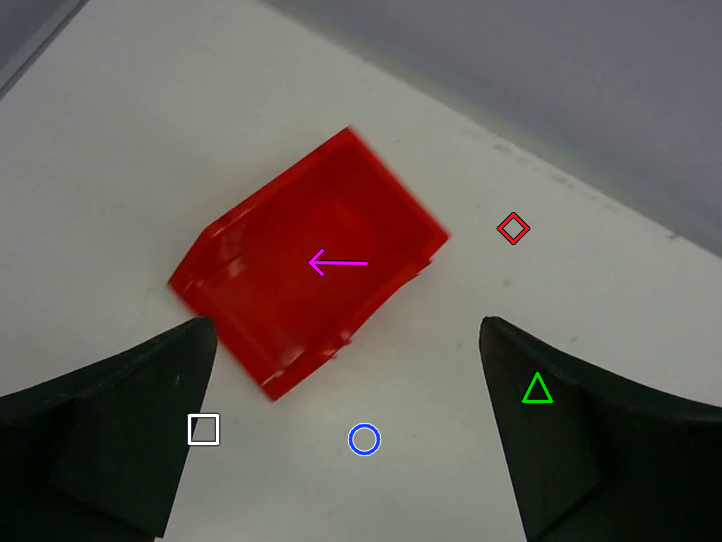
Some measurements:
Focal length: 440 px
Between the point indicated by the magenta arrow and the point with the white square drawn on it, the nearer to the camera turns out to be the point with the white square drawn on it.
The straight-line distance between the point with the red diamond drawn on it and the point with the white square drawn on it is 34 centimeters.
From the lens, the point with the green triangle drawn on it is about 10 centimeters away.
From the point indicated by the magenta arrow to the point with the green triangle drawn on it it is 30 centimeters.
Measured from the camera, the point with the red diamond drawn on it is 46 centimeters away.
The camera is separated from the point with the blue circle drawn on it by 36 centimeters.
